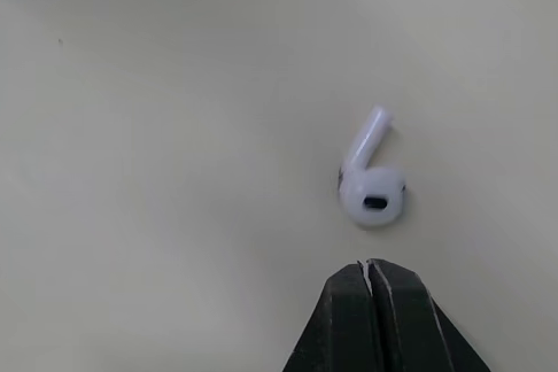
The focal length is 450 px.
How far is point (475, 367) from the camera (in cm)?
6.4
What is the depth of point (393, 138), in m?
0.12
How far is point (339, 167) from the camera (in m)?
0.12
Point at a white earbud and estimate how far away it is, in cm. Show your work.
Pixel: (371, 191)
Endpoints: (372, 113), (372, 225)
Apparent size = 225 - 113 = 112 px
Real size ≈ 3.0 cm
Distance from the camera = focal length · real size / apparent size = 450 · 3.0 / 112 = 12.1 cm
